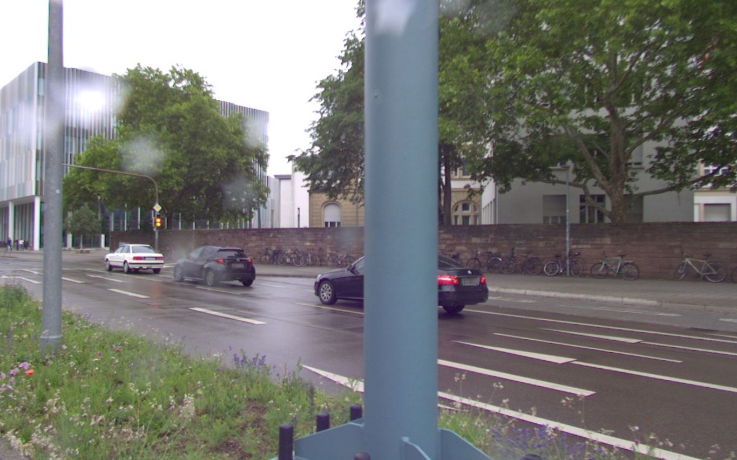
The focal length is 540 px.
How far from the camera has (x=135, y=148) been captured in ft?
123

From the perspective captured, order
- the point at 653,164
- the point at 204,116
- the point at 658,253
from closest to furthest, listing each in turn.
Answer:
the point at 658,253, the point at 653,164, the point at 204,116

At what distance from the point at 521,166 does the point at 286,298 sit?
13312 millimetres

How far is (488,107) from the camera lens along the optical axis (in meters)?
19.3

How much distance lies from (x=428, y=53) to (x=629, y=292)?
17.6 meters

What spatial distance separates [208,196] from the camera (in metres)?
47.6

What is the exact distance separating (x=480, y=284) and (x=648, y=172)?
80.8ft

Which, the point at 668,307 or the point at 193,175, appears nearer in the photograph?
the point at 668,307

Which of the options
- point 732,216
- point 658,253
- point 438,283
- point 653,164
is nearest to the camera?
point 438,283

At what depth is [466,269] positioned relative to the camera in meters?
11.7

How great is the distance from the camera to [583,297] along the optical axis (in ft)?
55.9

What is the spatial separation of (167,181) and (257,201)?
37.2ft

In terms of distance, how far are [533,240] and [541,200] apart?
372 inches

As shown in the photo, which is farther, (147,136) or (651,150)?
(147,136)

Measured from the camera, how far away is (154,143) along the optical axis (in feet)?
128

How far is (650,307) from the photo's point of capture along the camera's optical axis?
15689mm

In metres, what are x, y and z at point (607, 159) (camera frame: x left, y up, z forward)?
(-11.95, 3.45, 28.50)

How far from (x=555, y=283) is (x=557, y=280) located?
5.24 feet

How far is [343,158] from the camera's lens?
26.0 m

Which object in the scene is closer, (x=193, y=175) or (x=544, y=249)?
(x=544, y=249)

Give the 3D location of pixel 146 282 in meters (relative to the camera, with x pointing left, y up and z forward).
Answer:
(10.52, -2.45, 24.66)

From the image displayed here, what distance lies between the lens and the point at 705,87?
69.7 ft

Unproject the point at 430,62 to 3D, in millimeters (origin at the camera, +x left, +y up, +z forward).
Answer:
(-248, 667, 2232)
